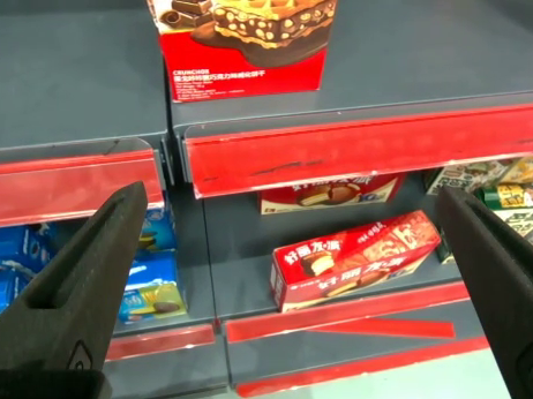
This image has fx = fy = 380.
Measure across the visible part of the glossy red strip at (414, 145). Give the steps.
Physical size ~ 3.5 cm
Edge pixels: (411, 116), (417, 169)
Size in the image = sqrt((417 - 411)**2 + (169 - 116)**2) = 53 px
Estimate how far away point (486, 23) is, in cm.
27.9
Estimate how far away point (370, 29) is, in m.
0.270
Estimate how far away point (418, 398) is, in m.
0.974
